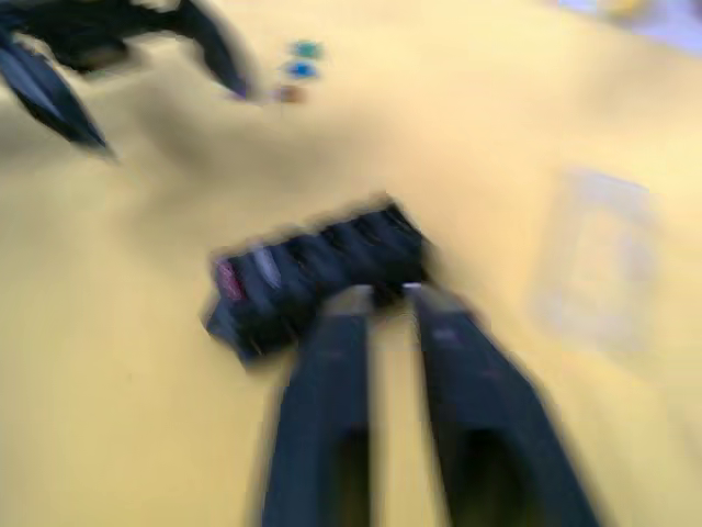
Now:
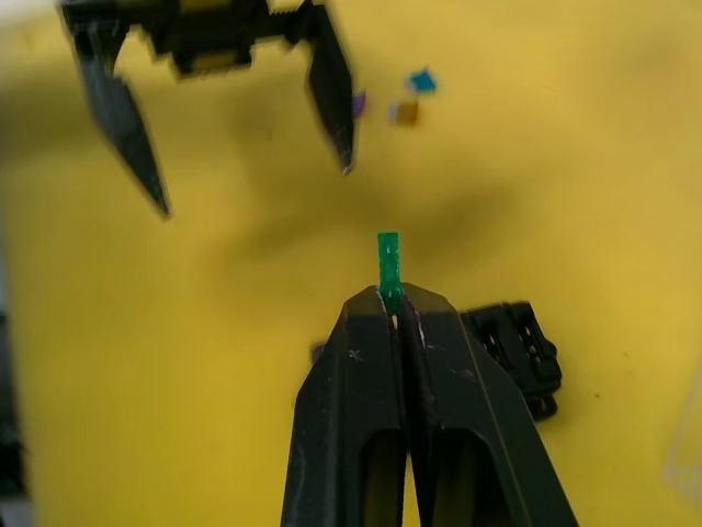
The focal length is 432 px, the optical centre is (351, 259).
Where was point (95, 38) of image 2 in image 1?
moved
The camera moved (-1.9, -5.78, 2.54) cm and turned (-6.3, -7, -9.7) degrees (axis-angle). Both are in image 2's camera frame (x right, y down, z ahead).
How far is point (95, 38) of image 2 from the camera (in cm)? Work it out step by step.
Same point in image 1: it moved, so can't triangulate
Depth by eye ≈ 15.7 cm
